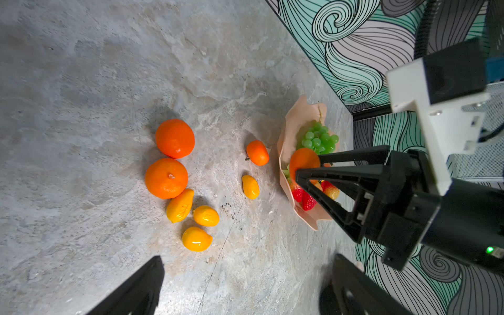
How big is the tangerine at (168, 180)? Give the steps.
Actual span ≈ 4.0 cm
Endpoints: (152, 164), (180, 192)
Apparent span = √((180 − 152)² + (192 − 164)²) = 40 px
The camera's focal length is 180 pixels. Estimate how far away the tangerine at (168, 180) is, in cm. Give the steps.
Depth = focal length × actual span / apparent span = 180 × 4.0 / 40 = 18.0 cm
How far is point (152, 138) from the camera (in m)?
0.207
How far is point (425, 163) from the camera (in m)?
0.141
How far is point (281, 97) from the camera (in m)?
0.400
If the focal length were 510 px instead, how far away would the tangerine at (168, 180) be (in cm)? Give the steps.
Depth = focal length × actual span / apparent span = 510 × 4.0 / 40 = 51.0 cm
